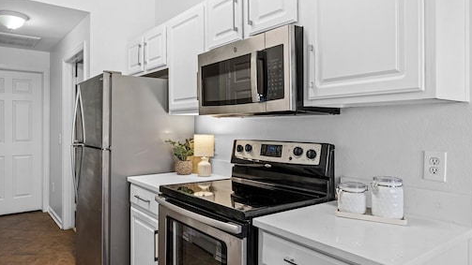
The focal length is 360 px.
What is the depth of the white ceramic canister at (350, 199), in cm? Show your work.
Opposite edges: (352, 181), (352, 213)
Physical size ~ 13.4 cm
Size in pixels = 213 - 181 = 32 px
Depth = focal length * physical size / size in pixels = 360 * 13.4 / 32 = 150.8 cm
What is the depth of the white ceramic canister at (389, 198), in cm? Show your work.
Opposite edges: (387, 176), (387, 219)
Physical size ~ 16.7 cm
Size in pixels = 219 - 176 = 43 px
Depth = focal length * physical size / size in pixels = 360 * 16.7 / 43 = 139.8 cm
